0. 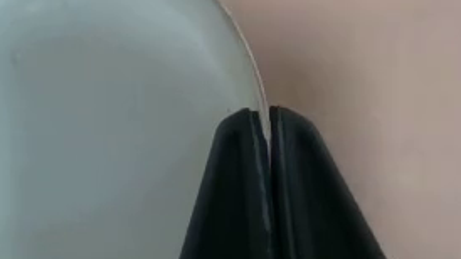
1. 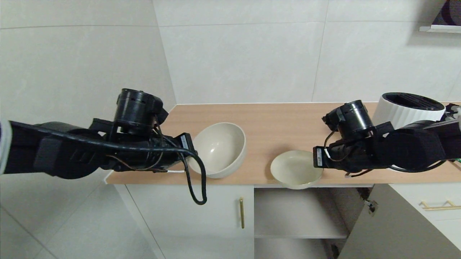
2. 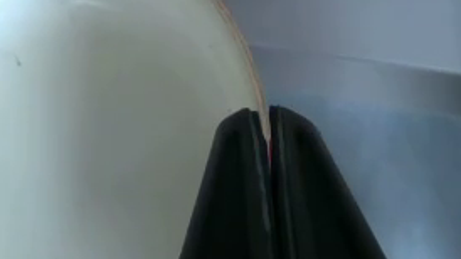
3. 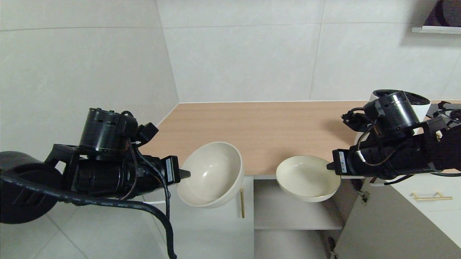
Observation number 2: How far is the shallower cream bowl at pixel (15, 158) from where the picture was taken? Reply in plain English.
Depth: 17.8 cm.

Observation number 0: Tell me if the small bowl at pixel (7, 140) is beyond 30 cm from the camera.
no

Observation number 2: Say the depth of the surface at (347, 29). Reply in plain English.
It's 56.1 cm away.

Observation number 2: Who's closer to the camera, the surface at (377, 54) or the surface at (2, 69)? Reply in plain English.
Closer: the surface at (2, 69)

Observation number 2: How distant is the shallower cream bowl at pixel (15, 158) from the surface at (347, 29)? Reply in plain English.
About 44.0 cm, straight-line.

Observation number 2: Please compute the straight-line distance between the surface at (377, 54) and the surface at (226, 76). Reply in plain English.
Just about 43.2 cm.

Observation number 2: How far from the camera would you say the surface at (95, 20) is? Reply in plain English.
Around 16.9 cm.

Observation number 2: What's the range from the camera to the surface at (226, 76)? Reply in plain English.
It's about 14.8 cm away.

